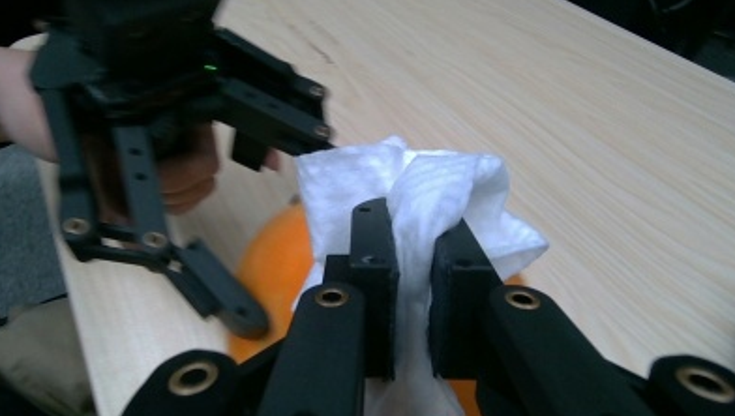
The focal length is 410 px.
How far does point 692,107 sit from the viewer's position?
1.271 ft

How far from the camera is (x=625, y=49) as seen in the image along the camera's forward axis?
17.72 inches

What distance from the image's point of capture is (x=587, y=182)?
12.51 inches

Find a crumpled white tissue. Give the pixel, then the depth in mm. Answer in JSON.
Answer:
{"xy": [434, 190], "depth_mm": 88}

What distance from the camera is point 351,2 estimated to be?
490 mm

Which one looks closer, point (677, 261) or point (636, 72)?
point (677, 261)

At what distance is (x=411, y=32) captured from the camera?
1.482ft

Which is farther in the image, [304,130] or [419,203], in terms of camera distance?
[304,130]

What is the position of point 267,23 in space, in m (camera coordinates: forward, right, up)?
(0.449, -0.112, 0.206)

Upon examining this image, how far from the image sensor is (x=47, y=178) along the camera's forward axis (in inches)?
11.54

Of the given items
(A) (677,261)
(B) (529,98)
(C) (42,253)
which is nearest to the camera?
(A) (677,261)

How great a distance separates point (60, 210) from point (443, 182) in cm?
11.7

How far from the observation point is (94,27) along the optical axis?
0.425ft

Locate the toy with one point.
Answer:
(270, 250)

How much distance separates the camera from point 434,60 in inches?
16.42

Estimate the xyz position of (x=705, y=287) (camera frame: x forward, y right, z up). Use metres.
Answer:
(0.264, 0.217, -0.051)

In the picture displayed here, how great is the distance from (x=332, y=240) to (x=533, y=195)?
0.818ft

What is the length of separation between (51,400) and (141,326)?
0.118 m

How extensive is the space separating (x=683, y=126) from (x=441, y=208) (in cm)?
39.8
